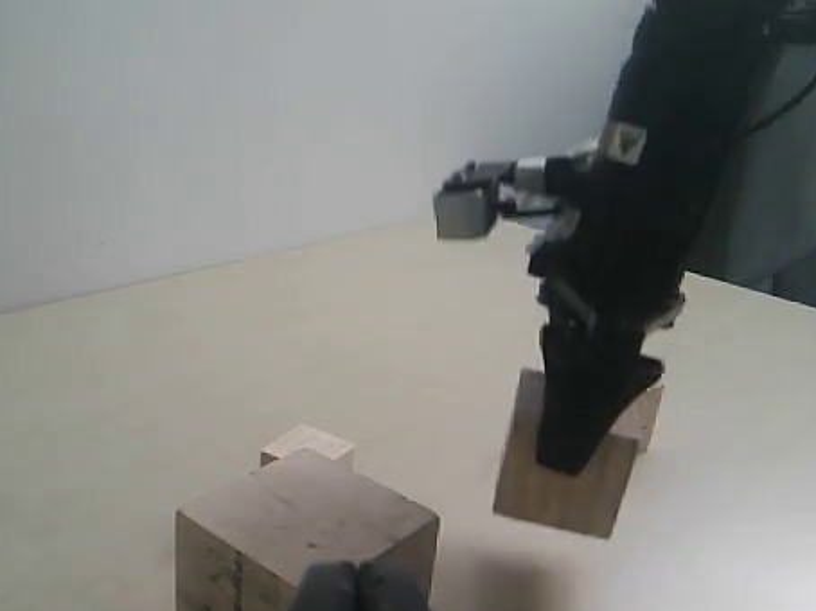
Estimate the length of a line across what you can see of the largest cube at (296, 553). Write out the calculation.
Actual span: about 11.3 cm
Endpoints: (176, 609), (409, 501)
Apparent span = sqrt((409 - 176)^2 + (609 - 501)^2) = 257 px
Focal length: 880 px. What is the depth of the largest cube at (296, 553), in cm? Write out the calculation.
Distance = focal length * actual span / apparent span = 880 * 11.3 / 257 = 38.7 cm
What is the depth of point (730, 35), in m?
0.324
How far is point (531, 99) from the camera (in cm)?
115.7
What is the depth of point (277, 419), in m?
0.607
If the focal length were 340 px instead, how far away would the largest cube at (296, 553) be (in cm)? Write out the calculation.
Distance = focal length * actual span / apparent span = 340 * 11.3 / 257 = 14.9 cm
